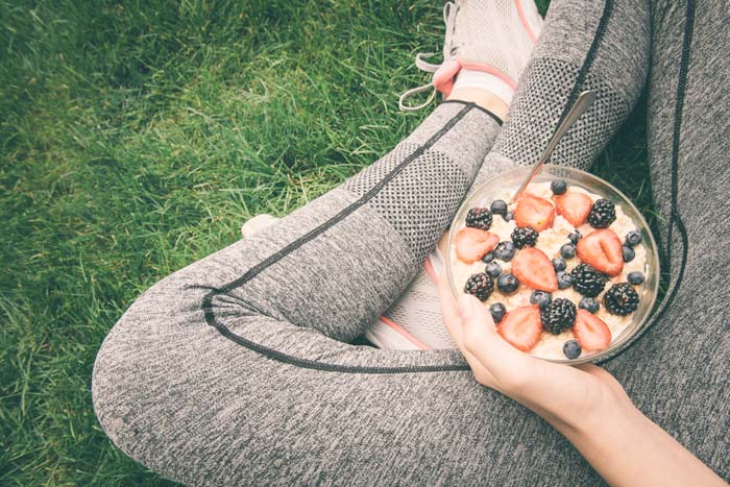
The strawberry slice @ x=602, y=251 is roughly 3 centimetres across.
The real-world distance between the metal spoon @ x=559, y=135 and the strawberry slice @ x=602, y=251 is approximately 9 centimetres.
